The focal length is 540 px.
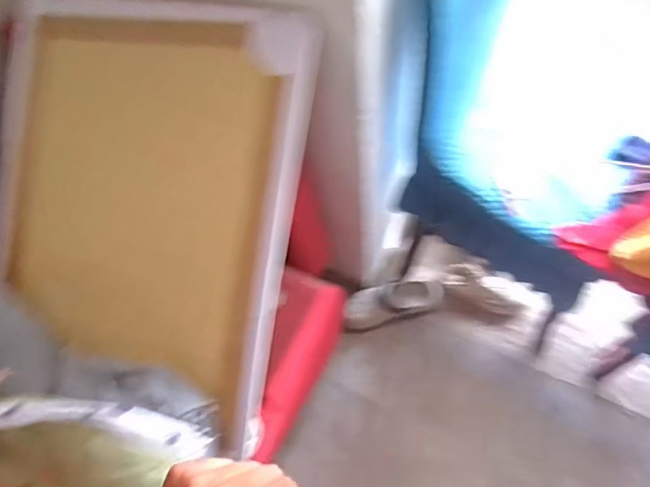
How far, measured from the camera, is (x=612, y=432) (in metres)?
1.374

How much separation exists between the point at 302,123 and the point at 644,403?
1.139 meters

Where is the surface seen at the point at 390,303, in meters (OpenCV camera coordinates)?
(0.180, 0.164, 1.484)

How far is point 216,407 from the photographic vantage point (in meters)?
0.925

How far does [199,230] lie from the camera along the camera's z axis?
0.985 metres

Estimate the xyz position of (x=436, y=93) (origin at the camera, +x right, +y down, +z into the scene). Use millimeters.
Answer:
(209, -282, 1017)

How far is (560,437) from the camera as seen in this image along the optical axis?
136.9 cm

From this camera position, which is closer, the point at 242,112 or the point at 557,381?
the point at 242,112

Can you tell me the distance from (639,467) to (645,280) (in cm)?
59.5

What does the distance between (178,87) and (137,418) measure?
1.858 ft

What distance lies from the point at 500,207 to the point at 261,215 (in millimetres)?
529

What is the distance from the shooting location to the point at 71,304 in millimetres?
1014

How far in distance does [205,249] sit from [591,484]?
1107mm

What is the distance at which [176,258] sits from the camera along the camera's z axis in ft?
3.271

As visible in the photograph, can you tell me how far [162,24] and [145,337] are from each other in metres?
0.551

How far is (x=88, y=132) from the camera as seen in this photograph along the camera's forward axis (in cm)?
101.6

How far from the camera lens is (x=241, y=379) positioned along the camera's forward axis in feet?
3.029

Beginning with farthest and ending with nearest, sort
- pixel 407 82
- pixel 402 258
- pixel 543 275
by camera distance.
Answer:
pixel 402 258, pixel 543 275, pixel 407 82

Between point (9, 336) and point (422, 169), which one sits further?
point (422, 169)

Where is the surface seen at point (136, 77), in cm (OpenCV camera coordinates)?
(-34.1, -30.0, 97.8)

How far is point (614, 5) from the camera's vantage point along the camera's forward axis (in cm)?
225.0

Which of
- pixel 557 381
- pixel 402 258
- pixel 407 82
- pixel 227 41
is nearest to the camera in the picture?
pixel 227 41
